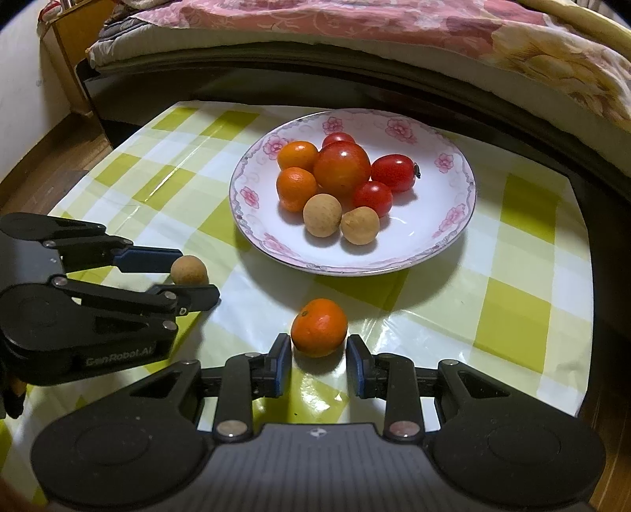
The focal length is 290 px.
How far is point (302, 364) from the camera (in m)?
0.17
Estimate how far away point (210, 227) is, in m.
0.23
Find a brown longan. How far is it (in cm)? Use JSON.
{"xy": [189, 270], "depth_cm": 18.4}
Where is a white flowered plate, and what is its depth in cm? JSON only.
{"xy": [417, 240], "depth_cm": 18.6}
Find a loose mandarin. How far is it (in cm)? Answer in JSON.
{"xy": [319, 333], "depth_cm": 13.2}
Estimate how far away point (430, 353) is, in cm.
16.1
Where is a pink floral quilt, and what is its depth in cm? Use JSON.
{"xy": [315, 23], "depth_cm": 18.9}
